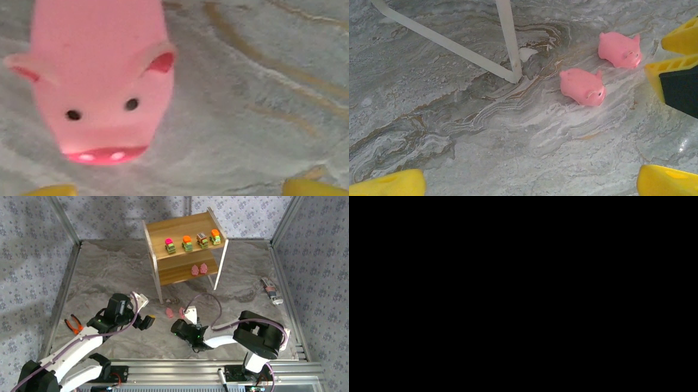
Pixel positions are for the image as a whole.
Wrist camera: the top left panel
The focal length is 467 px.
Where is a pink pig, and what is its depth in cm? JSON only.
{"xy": [100, 57], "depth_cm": 9.0}
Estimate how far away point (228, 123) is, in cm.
11.1
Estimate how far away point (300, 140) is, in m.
0.109
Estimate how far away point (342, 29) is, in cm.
12.1
